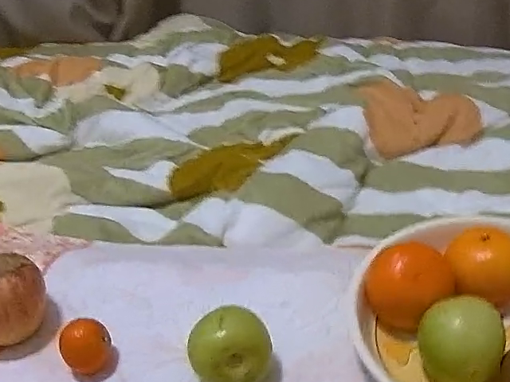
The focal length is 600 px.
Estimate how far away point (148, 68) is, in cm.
115.6
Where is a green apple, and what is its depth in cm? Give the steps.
Pixel: (230, 347)
Opposite edges: (194, 371), (266, 328)
Span in pixels = √((266 − 194)² + (371 − 328)²) = 84 px
True span ≈ 5.1 cm
Distance from the camera = focal length × true span / span in pixels = 600 × 5.1 / 84 = 36.4 cm
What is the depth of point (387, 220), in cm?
81.8
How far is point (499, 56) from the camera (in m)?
1.260
